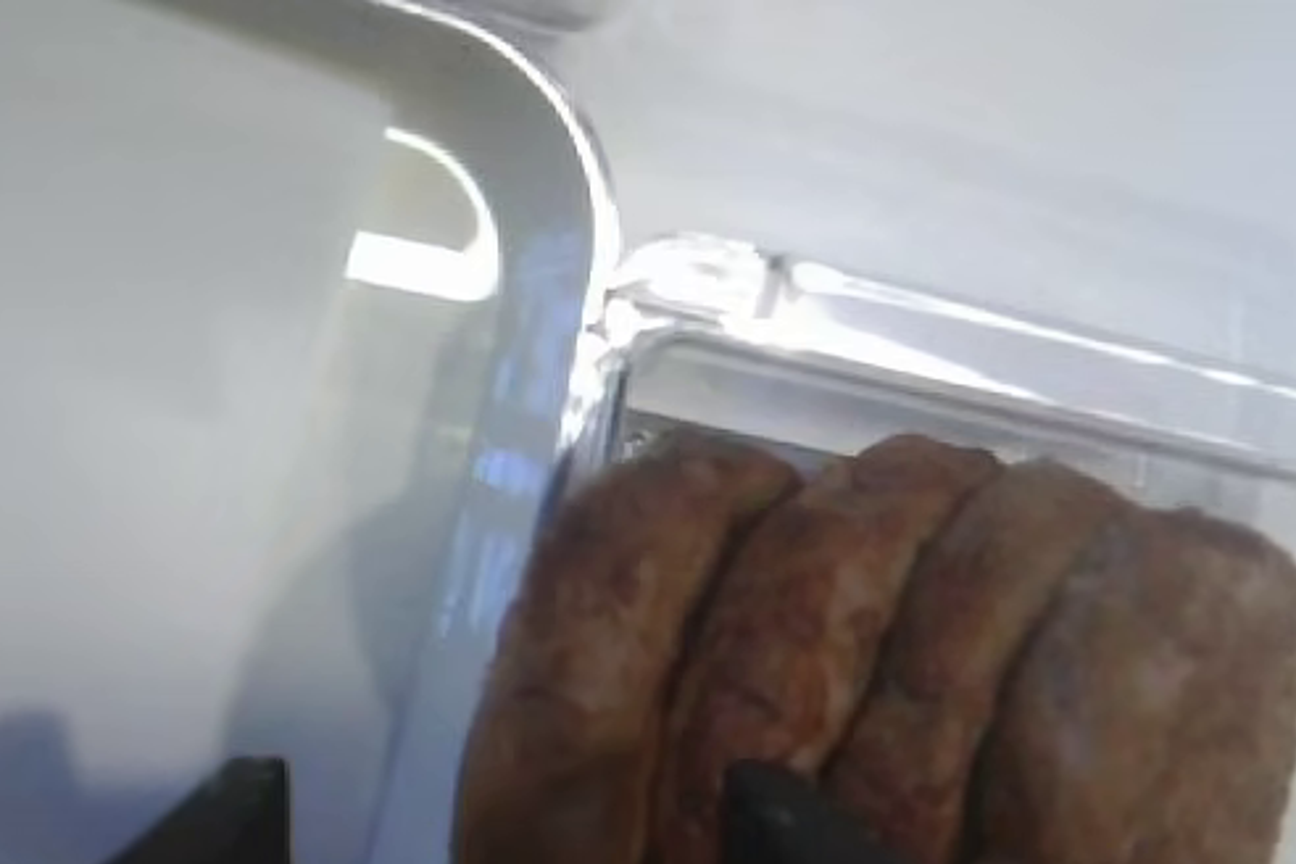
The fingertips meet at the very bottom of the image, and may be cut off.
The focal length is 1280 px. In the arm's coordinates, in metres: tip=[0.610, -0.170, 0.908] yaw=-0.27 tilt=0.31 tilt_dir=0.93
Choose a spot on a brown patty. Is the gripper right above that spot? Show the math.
Brown patty: at (1141, 762)
Where the gripper would land: (490, 810)
Offset right in the picture ≈ 0.075 m
Offset up in the picture ≈ 0.004 m
Picture right, in the arm's axes = (cos(yaw), sin(yaw)) = (cos(-0.27), sin(-0.27)) = (0.964, -0.267)
Picture up, in the arm's axes = (-sin(yaw), cos(yaw)) = (0.267, 0.964)
Move = offset right × picture right + offset up × picture up = 0.075 × (0.964, -0.267) + 0.004 × (0.267, 0.964) = (0.073, -0.016) m
Goal = tip + move = (0.610, -0.170) + (0.073, -0.016) = (0.683, -0.186) m
Distance to move = √(0.073² + (-0.016)²) = 0.075 m
Lined up (within 0.02 m)? 0.075 ≥ 0.02, so no
